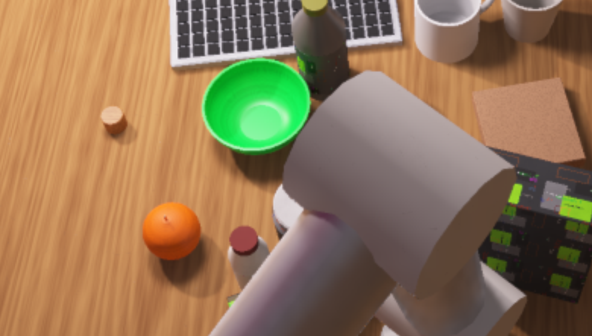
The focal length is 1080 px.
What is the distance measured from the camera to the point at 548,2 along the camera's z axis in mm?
1392

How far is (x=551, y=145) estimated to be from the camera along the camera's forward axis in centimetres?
129.8

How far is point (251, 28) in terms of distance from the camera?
1.429 m

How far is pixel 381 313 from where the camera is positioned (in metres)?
1.057

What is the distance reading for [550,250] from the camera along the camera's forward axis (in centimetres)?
112.2

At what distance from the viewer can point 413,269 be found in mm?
681

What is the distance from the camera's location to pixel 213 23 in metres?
1.438

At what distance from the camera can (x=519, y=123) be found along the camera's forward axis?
131.7 cm

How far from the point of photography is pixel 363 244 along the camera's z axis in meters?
0.705
